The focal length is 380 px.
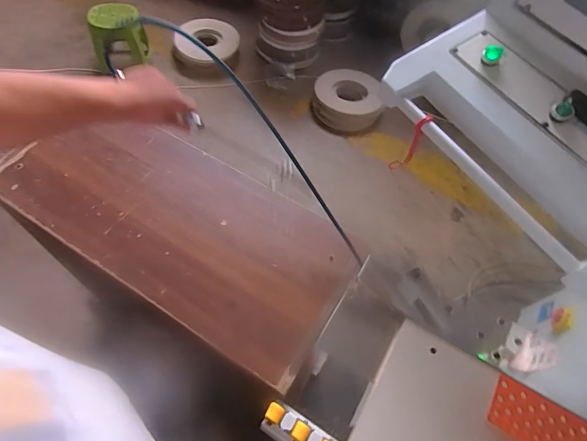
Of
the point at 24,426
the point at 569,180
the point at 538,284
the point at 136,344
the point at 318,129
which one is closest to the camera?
the point at 24,426

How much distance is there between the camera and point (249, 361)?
2.151 feet

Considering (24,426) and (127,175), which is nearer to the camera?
(24,426)

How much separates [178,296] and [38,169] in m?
0.452

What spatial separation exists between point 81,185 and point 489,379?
34.97 inches

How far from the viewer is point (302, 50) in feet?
7.712

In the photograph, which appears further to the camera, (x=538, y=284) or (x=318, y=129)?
(x=318, y=129)

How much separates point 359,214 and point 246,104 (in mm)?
956

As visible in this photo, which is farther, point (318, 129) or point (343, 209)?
point (318, 129)

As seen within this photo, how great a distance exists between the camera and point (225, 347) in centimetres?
66.9

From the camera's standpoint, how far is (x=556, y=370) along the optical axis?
1.130m

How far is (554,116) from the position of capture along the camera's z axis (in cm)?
58.5

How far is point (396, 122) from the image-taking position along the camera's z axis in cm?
208.3

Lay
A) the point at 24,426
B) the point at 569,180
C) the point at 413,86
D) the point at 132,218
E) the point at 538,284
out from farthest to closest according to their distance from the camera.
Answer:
the point at 538,284, the point at 132,218, the point at 413,86, the point at 569,180, the point at 24,426

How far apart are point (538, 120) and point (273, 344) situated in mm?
565

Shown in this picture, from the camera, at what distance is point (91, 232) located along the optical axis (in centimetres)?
76.0

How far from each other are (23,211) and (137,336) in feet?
2.960

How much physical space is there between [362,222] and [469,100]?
3.995 ft

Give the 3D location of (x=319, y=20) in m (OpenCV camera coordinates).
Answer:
(0.145, -1.155, 2.183)

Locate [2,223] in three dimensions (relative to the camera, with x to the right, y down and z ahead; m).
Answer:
(-1.370, 0.014, 1.695)

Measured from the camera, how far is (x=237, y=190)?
2.735 feet

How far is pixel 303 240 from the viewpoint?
78.3 centimetres

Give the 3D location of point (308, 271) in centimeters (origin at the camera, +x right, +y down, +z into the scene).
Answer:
(2.9, 10.1, 75.3)
